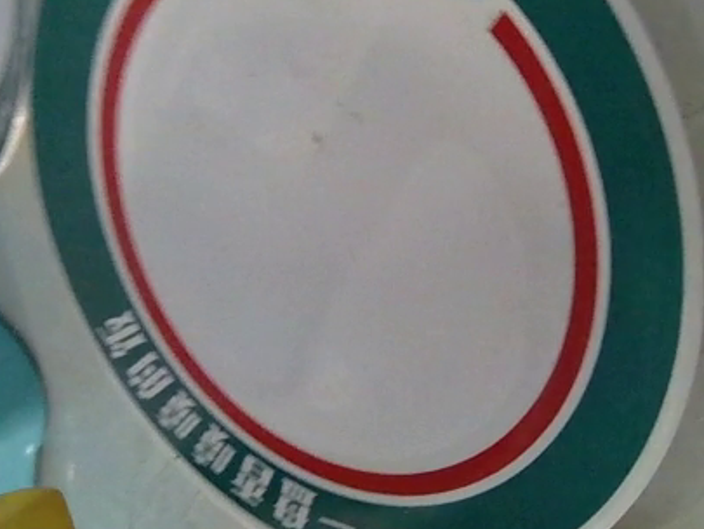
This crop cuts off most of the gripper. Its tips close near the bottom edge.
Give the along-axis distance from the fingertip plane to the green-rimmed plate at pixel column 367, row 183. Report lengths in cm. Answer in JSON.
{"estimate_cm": 7.7}
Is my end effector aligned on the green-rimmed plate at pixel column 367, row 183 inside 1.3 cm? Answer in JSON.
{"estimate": false}
